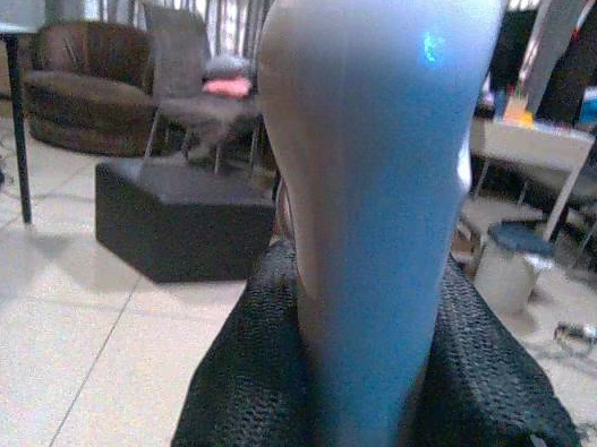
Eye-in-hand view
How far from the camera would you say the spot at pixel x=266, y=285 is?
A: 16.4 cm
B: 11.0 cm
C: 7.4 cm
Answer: C
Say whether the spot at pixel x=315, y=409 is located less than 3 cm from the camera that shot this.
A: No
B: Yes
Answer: A
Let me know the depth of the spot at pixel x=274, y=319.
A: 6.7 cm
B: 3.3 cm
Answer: A
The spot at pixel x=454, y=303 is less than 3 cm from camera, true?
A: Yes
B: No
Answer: B
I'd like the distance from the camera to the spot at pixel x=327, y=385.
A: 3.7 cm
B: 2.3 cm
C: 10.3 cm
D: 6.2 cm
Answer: D
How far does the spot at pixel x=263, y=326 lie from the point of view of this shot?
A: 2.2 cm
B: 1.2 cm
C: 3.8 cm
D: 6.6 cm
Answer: D
